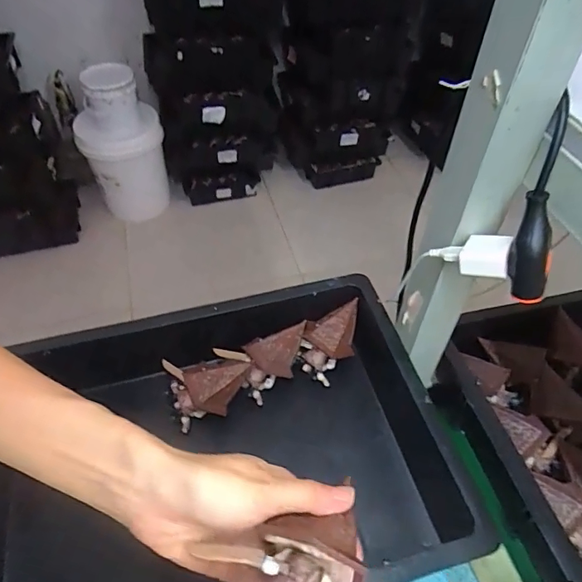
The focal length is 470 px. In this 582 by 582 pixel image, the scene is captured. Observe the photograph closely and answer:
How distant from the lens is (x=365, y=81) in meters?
1.577

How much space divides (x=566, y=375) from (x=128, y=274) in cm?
154.0

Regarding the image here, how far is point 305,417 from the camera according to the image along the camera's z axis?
1.756ft

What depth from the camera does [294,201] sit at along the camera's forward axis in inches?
77.53

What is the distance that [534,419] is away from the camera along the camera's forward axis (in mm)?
520

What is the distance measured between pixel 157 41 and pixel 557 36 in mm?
1449

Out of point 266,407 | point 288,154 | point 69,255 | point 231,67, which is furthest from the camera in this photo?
point 288,154

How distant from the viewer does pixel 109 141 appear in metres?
1.527

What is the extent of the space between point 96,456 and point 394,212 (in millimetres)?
1719

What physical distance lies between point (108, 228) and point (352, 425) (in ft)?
4.958

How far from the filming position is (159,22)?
4.579 feet

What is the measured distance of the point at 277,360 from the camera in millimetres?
527

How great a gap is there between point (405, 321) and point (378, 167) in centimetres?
144.9

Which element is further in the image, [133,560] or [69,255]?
[69,255]

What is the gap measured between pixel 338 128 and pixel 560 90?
1.500 metres

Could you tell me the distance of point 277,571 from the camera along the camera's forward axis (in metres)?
0.256

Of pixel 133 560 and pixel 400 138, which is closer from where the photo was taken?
pixel 133 560

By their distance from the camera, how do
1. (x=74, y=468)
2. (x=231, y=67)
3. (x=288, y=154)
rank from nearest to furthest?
(x=74, y=468), (x=231, y=67), (x=288, y=154)

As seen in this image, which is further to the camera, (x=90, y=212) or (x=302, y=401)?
(x=90, y=212)

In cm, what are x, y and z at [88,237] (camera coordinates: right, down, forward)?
(-74.9, -19.8, 172.5)

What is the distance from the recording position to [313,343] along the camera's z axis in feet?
1.790

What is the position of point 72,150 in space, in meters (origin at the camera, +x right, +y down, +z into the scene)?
(-0.805, -0.518, 1.719)

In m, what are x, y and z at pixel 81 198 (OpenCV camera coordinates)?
(-0.778, -0.344, 1.735)
